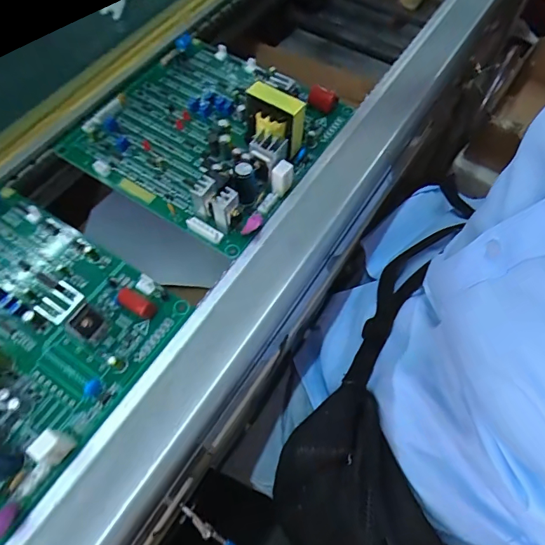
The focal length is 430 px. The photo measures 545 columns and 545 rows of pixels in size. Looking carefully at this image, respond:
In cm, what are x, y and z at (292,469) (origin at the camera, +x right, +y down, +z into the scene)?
(1.8, 17.4, 37.8)

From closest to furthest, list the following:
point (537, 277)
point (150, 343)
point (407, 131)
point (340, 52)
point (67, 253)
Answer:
point (537, 277), point (150, 343), point (67, 253), point (407, 131), point (340, 52)

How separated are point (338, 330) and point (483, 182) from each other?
40.4cm

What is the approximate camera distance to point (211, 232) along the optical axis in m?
0.299

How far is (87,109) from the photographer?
1.214ft

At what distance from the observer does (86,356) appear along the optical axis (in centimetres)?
26.4

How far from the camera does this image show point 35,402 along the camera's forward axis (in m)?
0.250

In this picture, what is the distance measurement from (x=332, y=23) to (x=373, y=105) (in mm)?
371

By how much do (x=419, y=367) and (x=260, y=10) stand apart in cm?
42.5

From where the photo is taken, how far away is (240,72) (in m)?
0.404

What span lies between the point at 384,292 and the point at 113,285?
0.233 metres

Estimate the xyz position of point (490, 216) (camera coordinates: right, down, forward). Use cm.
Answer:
(13.0, -3.3, 25.4)

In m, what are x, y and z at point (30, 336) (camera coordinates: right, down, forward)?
(-0.153, 0.040, 0.270)

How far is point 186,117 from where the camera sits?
0.364m

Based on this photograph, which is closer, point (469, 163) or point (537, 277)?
point (537, 277)

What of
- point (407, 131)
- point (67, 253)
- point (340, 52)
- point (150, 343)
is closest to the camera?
point (150, 343)

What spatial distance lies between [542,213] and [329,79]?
0.436 m

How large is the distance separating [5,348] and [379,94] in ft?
1.124

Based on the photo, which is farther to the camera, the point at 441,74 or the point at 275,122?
the point at 441,74

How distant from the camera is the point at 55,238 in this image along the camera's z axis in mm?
302

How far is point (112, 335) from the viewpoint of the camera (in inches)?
10.65

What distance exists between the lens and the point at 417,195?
486 mm

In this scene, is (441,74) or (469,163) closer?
(441,74)
